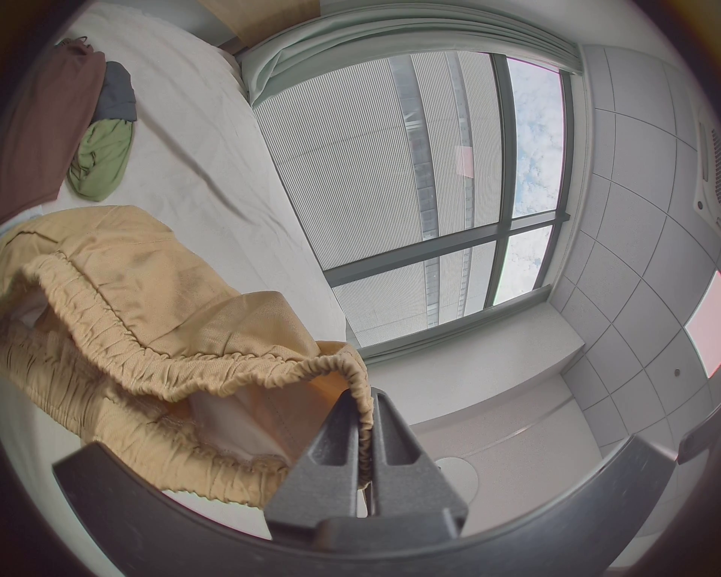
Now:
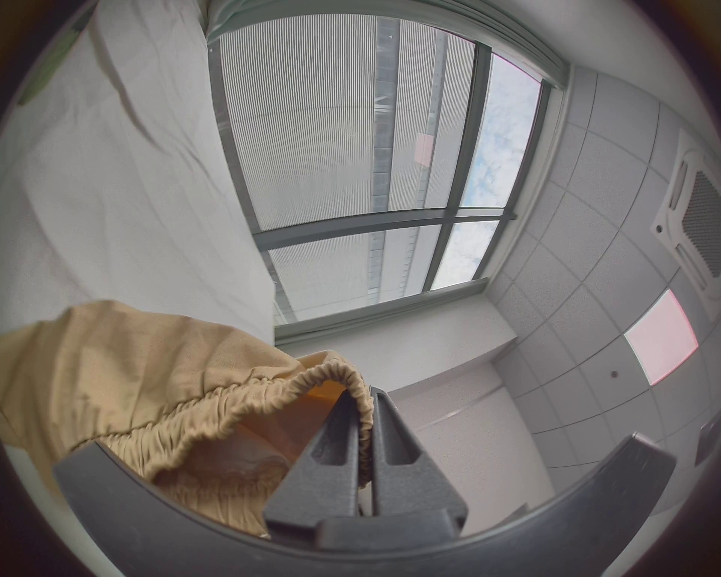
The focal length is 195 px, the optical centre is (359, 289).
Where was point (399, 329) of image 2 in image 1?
[465, 347]
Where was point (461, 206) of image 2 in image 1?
[514, 215]
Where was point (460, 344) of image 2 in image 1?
[527, 357]
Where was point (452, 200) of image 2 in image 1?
[504, 210]
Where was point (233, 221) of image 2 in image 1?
[309, 265]
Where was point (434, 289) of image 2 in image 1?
[497, 302]
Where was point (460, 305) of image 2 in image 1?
[525, 317]
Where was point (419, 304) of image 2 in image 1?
[484, 321]
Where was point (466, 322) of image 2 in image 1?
[532, 334]
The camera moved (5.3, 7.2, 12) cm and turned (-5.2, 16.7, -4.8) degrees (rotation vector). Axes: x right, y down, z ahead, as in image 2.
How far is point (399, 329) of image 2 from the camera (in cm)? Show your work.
Same point in image 1: (465, 347)
Lens distortion: too large to triangulate
Depth by eye: about 209.7 cm
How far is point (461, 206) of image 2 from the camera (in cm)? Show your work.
Same point in image 1: (514, 215)
Lens distortion: too large to triangulate
Depth by eye: about 165.4 cm
